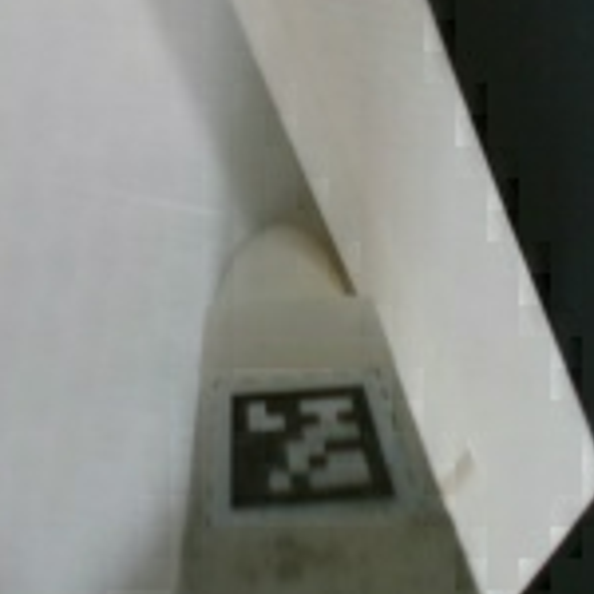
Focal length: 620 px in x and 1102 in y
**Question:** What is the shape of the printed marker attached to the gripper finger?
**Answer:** The printed marker is roughly square.

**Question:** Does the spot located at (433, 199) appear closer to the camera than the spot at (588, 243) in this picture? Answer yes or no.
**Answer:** yes

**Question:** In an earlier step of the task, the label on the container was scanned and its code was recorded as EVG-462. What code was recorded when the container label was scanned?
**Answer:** EVG-462

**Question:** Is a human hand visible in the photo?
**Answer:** No, no human hand is visible in the photo.

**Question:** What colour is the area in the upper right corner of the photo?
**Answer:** The upper right corner is very dark, close to black.

